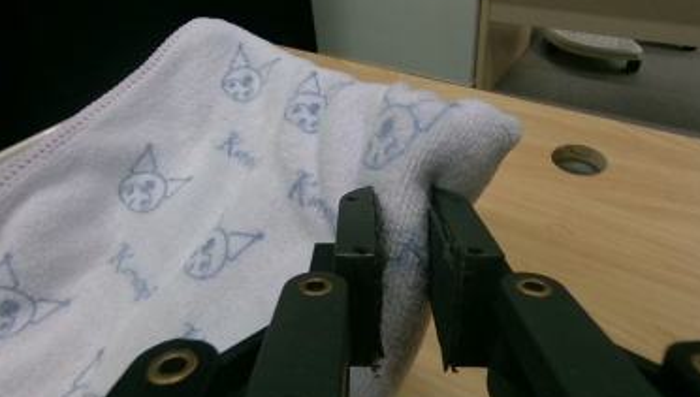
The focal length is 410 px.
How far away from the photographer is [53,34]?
942mm

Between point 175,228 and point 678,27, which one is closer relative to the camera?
point 175,228

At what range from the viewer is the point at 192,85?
0.567 ft

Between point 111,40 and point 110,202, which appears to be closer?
point 110,202

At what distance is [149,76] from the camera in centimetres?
17.0

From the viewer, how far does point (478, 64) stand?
1464mm

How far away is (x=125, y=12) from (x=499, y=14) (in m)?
1.108

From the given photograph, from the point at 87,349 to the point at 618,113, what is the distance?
169.5cm

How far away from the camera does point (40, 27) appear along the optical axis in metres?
0.918

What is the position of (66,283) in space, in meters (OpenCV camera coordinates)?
(-0.092, 0.028, 0.137)

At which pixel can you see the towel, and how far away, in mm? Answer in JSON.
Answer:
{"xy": [251, 172], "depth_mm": 147}

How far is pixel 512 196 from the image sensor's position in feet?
1.165

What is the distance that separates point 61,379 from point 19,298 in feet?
0.127

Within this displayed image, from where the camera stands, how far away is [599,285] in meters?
0.280

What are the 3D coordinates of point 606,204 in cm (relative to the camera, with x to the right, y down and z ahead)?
(21.7, 0.5, 33.5)

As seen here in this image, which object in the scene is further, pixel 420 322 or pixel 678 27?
pixel 678 27

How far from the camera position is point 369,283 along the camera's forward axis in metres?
0.076

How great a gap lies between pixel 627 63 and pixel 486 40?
2.263 ft
